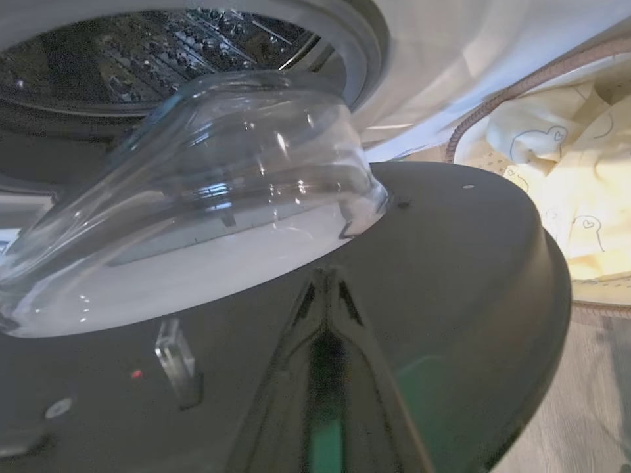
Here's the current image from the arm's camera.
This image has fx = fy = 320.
Question: Give an estimate of the distance between the spot at pixel (555, 29) and the spot at pixel (570, 129). [centimetres] Just the number.
Answer: 14.4

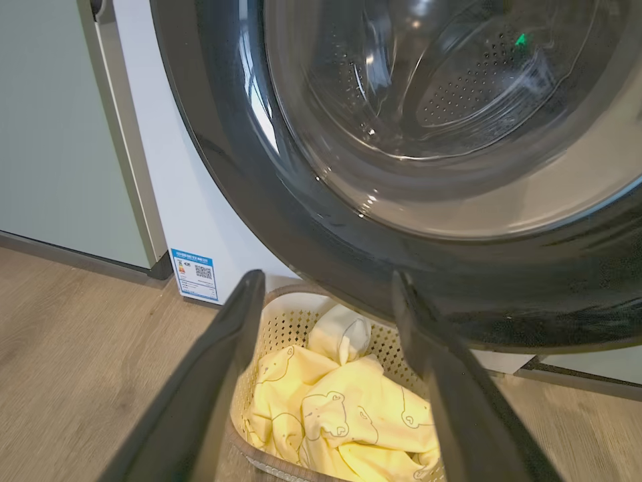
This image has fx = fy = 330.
Question: Give an estimate of the distance between the spot at pixel (207, 157) and the pale-green cabinet located at (5, 120). [centimetres] Just the number.
Answer: 29.4

